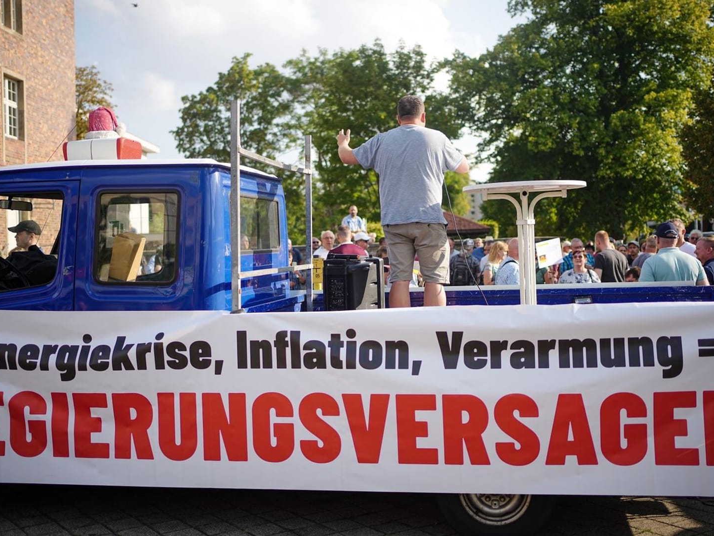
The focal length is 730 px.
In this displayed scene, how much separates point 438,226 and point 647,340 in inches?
58.6

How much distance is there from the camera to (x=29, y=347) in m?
4.16

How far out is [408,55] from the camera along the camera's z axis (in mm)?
35378

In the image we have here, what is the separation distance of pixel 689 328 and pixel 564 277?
6555mm

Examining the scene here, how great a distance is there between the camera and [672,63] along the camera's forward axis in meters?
30.9

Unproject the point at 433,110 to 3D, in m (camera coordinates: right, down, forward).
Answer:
(3.54, -7.28, 34.04)

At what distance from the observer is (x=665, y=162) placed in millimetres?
30783

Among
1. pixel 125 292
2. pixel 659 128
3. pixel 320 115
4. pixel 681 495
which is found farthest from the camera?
pixel 320 115

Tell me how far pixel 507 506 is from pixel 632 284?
183cm

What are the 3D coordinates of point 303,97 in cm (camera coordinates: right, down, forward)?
(-315, -1003, 4318)

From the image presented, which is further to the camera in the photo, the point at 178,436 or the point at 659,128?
the point at 659,128

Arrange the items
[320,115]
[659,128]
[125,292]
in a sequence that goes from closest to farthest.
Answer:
[125,292], [659,128], [320,115]

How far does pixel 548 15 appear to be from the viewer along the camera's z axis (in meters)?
31.6

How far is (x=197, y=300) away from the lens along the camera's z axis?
4.19 metres

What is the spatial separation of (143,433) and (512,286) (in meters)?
2.57

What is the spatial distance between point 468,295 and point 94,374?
243 cm

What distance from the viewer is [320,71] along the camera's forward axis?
43.1 metres

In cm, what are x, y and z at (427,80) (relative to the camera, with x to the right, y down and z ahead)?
(345, -915, 3594)

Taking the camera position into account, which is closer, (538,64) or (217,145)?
(538,64)

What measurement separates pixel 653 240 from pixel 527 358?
8.66m

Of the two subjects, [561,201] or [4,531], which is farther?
[561,201]

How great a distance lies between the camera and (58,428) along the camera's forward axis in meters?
4.11

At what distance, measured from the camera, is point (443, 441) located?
12.4 ft
